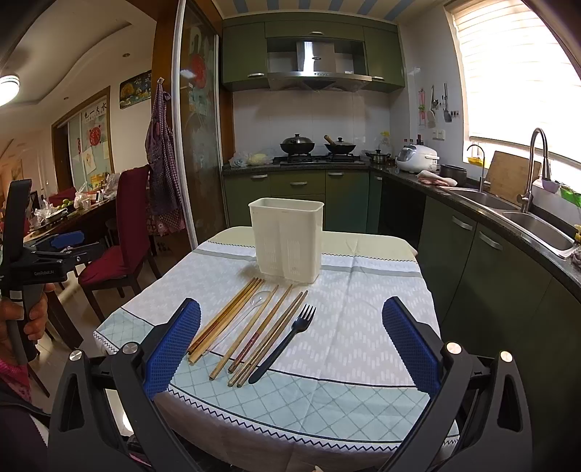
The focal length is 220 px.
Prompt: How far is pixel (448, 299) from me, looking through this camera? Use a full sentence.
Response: The camera sees pixel (448, 299) at a depth of 81.9 centimetres.

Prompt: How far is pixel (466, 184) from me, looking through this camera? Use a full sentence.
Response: The camera sees pixel (466, 184) at a depth of 108.7 centimetres.

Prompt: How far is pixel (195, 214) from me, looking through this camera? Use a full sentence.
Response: The camera sees pixel (195, 214) at a depth of 132.7 centimetres.

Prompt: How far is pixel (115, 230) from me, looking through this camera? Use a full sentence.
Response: The camera sees pixel (115, 230) at a depth of 204.1 centimetres.

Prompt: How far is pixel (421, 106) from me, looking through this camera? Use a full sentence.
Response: The camera sees pixel (421, 106) at a depth of 153.1 centimetres.

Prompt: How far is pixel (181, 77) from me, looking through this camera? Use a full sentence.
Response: The camera sees pixel (181, 77) at a depth of 97.8 centimetres.

